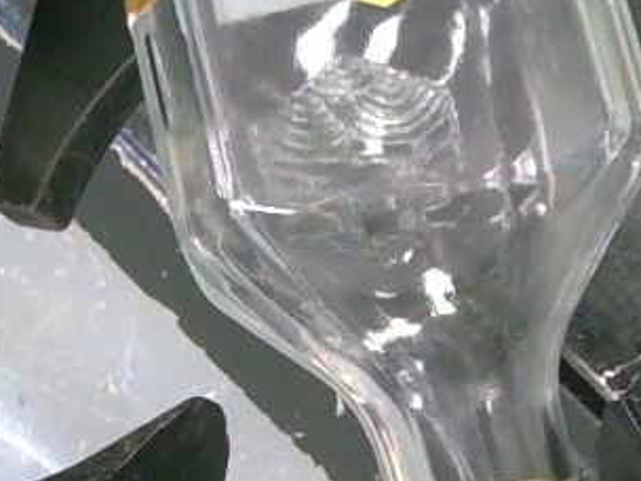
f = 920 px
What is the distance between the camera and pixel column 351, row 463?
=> 0.354 metres
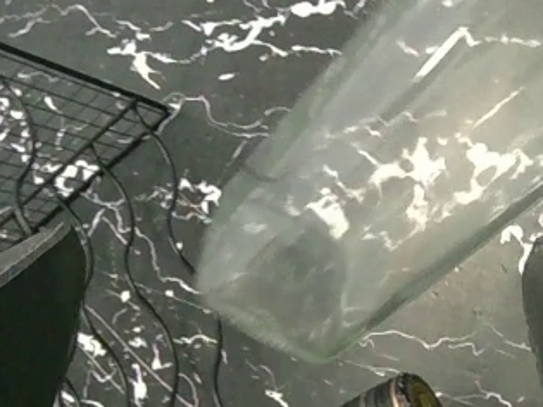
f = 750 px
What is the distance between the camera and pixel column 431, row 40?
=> 0.164 metres
